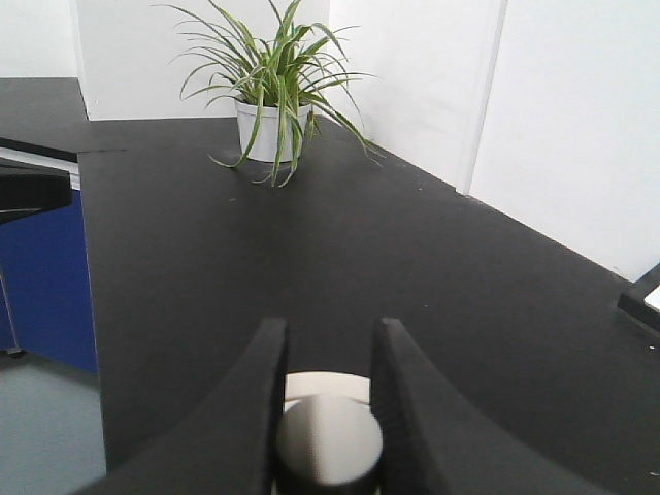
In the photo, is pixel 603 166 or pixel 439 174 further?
pixel 439 174

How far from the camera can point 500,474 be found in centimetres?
7.7

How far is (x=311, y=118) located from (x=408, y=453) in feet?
3.88

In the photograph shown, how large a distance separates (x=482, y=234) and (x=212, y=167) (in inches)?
22.79

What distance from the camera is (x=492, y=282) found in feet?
2.45

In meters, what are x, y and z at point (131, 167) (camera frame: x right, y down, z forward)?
(-0.412, -0.126, 1.072)

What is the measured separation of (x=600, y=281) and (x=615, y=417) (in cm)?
30.2

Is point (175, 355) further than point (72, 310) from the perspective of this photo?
No

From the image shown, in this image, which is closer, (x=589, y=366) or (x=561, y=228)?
(x=589, y=366)

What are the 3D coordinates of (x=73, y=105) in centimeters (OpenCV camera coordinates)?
(-75.2, -36.1, 152.1)

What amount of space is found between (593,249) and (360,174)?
0.50 metres

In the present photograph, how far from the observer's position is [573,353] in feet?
1.99

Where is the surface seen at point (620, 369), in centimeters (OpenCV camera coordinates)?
(33.1, 16.1, 58.5)

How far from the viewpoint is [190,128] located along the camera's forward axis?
1.38m

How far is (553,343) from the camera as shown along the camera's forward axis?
62.0 centimetres

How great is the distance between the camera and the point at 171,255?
74.8 cm

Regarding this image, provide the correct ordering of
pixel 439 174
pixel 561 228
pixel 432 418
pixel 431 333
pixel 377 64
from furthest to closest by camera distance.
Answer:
pixel 377 64 > pixel 439 174 > pixel 561 228 > pixel 431 333 > pixel 432 418

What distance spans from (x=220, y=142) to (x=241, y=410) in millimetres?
1248

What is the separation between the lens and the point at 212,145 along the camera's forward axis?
49.52 inches

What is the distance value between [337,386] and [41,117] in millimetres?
1485

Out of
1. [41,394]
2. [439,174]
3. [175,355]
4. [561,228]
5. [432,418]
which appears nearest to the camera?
[432,418]

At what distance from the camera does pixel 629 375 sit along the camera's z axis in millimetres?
576

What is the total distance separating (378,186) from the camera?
3.559 ft
